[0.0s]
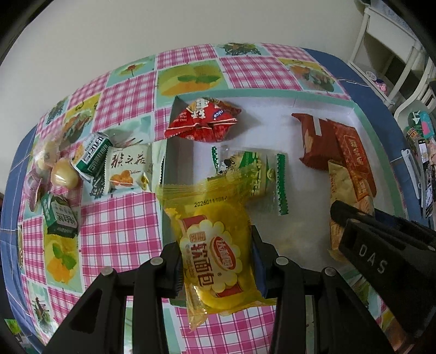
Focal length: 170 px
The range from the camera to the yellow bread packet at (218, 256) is 85 millimeters.
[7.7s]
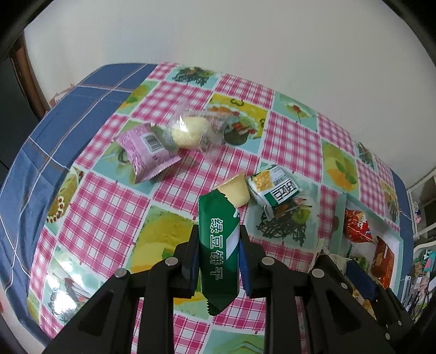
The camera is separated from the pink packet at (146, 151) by 194 millimeters.
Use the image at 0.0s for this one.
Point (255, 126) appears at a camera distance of 196 millimeters.
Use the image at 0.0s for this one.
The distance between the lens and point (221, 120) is 149 millimeters.
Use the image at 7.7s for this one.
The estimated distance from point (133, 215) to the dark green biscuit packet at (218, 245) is 147 millimeters.
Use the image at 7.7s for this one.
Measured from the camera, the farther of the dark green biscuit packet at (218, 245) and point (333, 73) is point (333, 73).
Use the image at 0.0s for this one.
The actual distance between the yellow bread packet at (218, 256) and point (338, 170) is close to 132 millimeters.
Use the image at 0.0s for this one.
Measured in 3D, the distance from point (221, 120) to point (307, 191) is 116 millimeters.
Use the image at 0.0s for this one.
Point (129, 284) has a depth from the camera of 64 millimeters.
